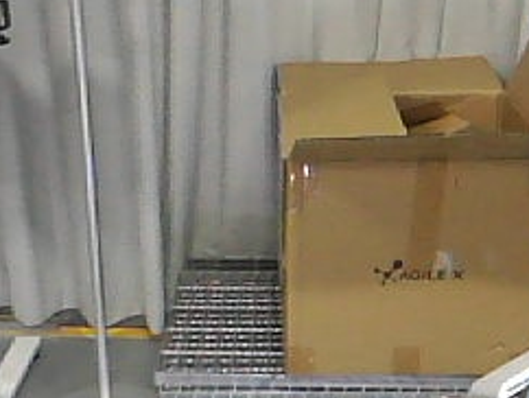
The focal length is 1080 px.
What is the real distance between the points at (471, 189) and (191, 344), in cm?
69.8
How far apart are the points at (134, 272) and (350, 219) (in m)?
0.845
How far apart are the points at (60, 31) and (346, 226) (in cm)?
85.2
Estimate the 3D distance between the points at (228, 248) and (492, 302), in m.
0.957
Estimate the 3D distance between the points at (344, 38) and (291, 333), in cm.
78.2
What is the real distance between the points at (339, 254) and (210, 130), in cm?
72.4
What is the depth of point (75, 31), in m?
2.314
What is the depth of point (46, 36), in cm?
242.5
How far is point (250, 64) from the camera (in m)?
2.503
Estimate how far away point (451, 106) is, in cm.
231.4
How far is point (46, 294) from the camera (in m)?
2.702
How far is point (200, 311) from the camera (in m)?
2.401
